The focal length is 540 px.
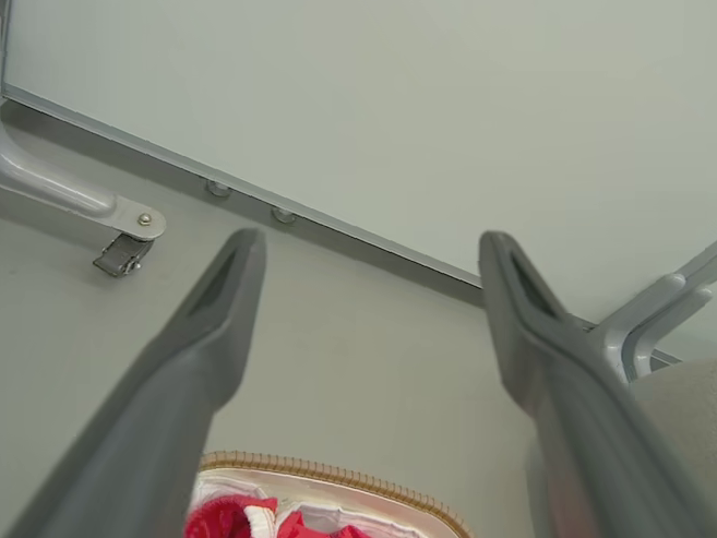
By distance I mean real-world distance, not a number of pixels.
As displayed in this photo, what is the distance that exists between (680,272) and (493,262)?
864 mm

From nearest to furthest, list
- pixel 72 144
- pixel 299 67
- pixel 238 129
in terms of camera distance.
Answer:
1. pixel 299 67
2. pixel 238 129
3. pixel 72 144

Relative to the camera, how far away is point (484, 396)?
0.798 metres

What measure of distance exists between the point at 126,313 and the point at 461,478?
0.452 meters

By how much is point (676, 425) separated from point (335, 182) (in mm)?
475

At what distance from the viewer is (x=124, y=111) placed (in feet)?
2.039

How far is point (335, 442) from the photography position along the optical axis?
2.085 feet

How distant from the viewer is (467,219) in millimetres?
742

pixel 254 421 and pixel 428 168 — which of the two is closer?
pixel 254 421

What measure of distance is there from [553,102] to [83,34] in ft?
1.750

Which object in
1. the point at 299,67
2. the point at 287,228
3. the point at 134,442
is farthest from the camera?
the point at 287,228

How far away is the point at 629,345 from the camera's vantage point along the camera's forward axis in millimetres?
923

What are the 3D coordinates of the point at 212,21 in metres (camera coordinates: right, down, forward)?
(-0.154, -0.262, 0.538)

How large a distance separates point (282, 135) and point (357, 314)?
0.912 feet

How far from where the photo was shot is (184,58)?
570mm

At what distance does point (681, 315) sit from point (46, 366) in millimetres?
910

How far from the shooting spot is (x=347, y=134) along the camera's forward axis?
0.642 m

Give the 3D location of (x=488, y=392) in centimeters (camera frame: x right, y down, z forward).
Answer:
(19.2, 17.9, 80.2)

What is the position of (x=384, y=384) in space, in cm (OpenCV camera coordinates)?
(3.6, 15.1, 72.1)

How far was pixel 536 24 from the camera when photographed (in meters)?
0.537

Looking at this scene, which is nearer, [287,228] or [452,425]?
[452,425]

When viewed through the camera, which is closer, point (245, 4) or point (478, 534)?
point (245, 4)

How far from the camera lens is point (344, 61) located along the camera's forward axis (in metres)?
0.570
